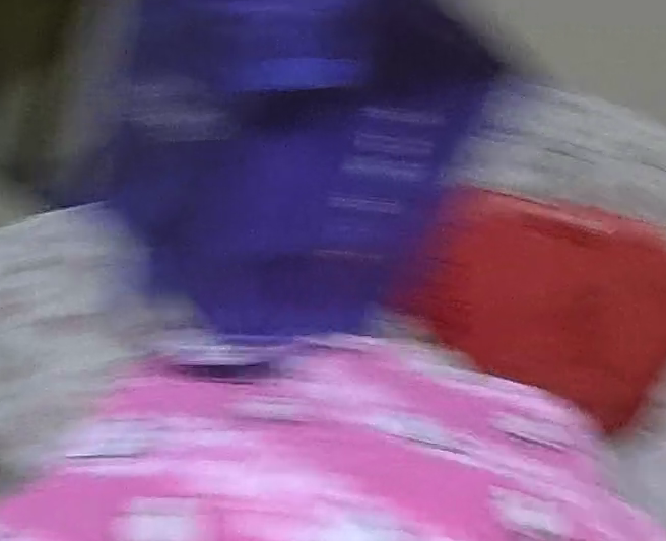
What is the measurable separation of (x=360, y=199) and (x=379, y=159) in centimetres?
3.7

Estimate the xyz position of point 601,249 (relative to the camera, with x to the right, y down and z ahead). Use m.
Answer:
(0.352, -0.042, 0.779)

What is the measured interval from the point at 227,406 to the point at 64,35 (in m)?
1.61

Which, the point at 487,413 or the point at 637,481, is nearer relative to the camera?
the point at 487,413

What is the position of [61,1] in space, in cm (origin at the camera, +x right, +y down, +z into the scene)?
(-76.9, -83.2, 159.7)

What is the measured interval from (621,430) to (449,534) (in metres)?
0.55

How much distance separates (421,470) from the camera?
13.17 inches

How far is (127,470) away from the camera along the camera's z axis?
0.33 m

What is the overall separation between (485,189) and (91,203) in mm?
570

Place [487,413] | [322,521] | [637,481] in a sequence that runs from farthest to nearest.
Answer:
[637,481]
[487,413]
[322,521]

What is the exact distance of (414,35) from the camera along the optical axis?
18.70 inches

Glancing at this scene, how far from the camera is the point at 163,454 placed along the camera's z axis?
342 millimetres

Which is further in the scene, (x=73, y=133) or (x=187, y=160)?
(x=73, y=133)

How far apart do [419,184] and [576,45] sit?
27.27 inches

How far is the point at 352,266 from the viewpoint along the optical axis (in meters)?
0.54

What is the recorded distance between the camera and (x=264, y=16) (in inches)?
17.29

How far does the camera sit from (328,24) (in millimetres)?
444

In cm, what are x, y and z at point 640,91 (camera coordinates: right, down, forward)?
(52.1, -34.1, 97.5)

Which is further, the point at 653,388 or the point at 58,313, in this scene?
the point at 653,388

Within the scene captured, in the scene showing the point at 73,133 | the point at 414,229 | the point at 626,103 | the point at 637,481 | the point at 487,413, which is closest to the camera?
the point at 487,413

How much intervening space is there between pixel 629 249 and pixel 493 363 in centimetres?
26.0

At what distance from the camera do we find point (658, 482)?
688 mm

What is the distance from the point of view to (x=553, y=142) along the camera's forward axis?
934mm
